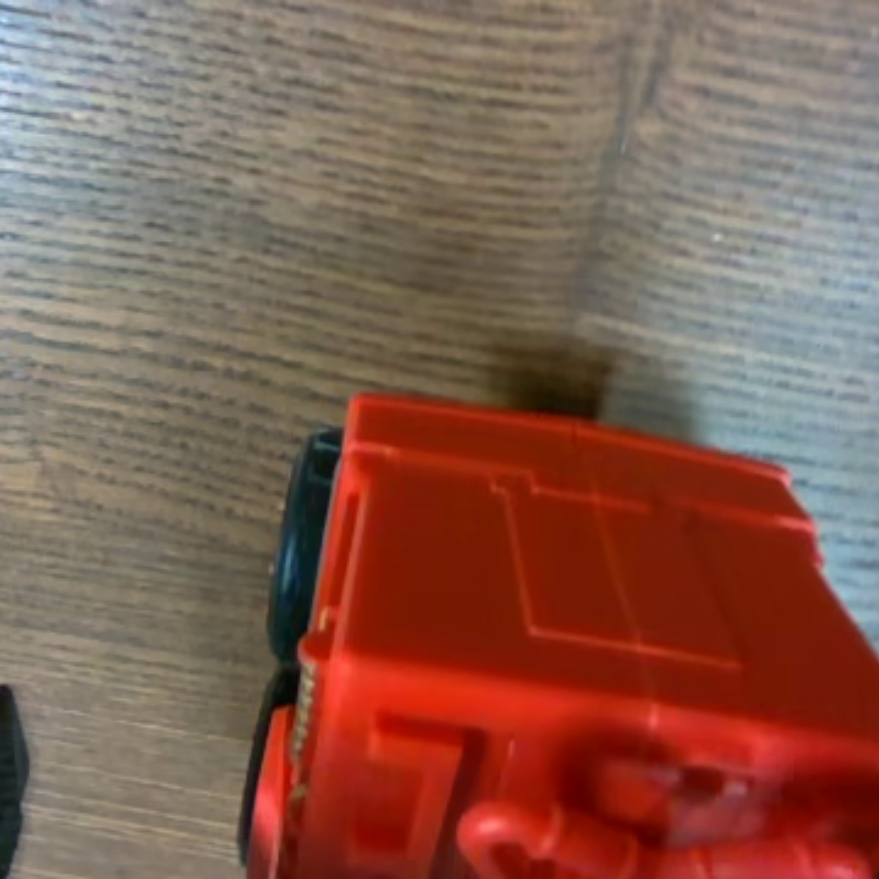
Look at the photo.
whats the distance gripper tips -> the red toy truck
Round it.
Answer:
4 cm from the fingertips.
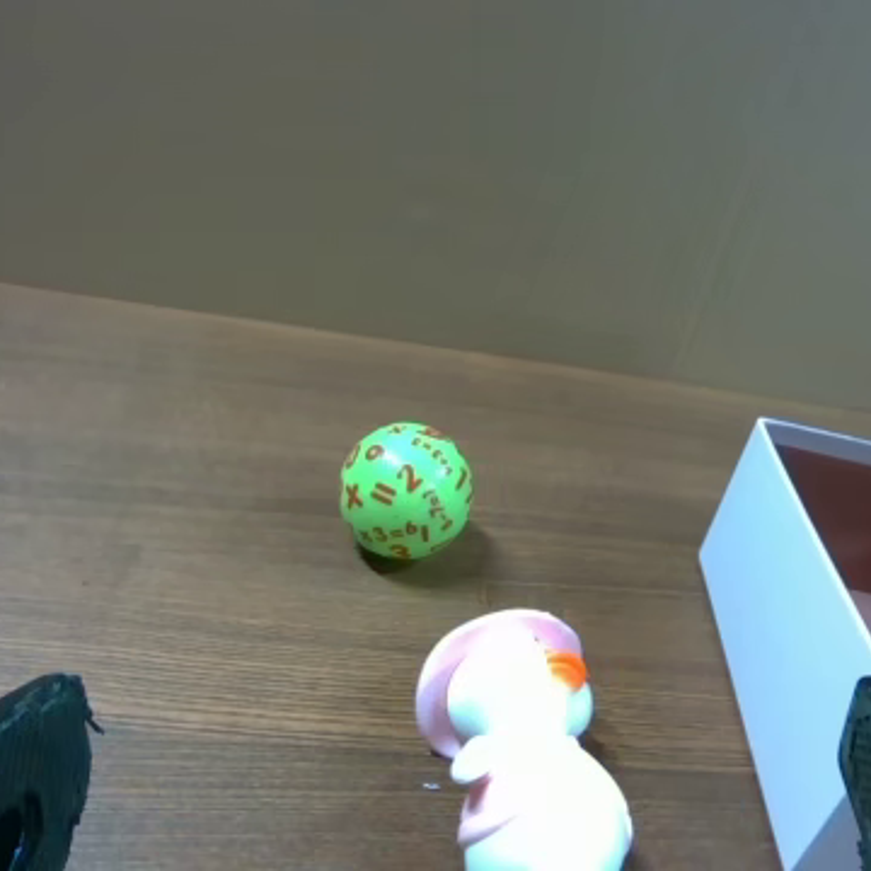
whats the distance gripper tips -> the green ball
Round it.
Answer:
26 cm from the fingertips.
